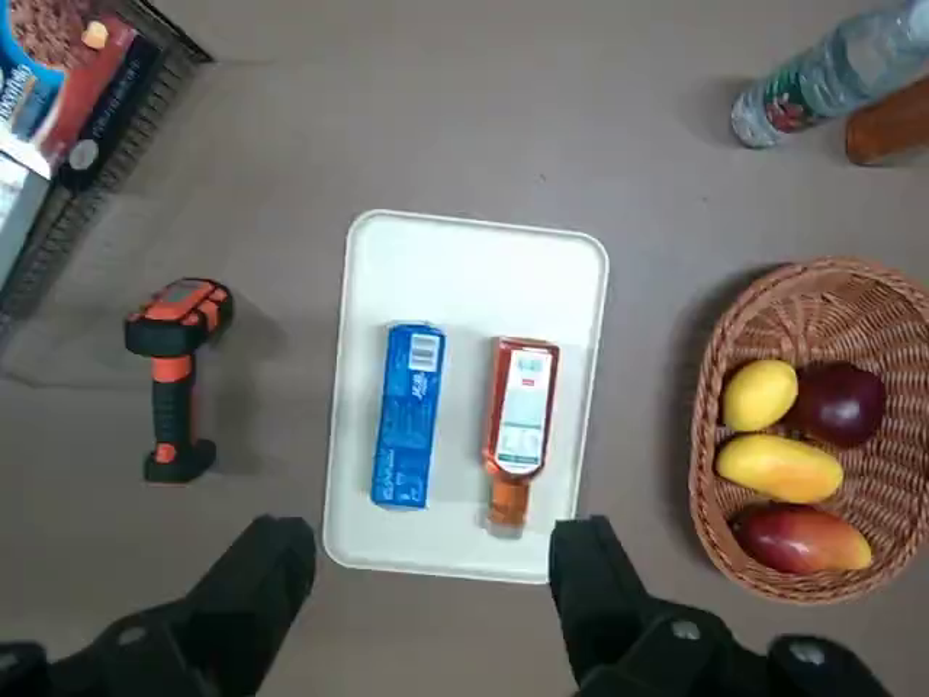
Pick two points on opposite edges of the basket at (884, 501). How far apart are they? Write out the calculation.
Physical size ≈ 34.2 cm
Edge pixels: (808, 263), (808, 603)
Apparent size = 603 − 263 = 340 px
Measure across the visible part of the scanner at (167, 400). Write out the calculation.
Physical size ≈ 19.5 cm
Edge pixels: (158, 483), (182, 280)
Apparent size = √((182 − 158)² + (483 − 280)²) = 204 px
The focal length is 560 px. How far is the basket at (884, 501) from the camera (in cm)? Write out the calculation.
Depth = focal length × physical size ÷ apparent size = 560 × 34.2 ÷ 340 = 56.3 cm
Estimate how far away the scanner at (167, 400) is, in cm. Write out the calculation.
Depth = focal length × physical size ÷ apparent size = 560 × 19.5 ÷ 204 = 53.5 cm
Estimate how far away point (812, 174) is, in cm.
57.3
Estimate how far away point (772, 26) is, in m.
0.555
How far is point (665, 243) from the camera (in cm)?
57.7
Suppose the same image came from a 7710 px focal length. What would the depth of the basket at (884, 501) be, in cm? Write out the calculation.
Depth = focal length × physical size ÷ apparent size = 7710 × 34.2 ÷ 340 = 775.5 cm
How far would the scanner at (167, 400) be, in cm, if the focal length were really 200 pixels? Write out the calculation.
Depth = focal length × physical size ÷ apparent size = 200 × 19.5 ÷ 204 = 19.1 cm
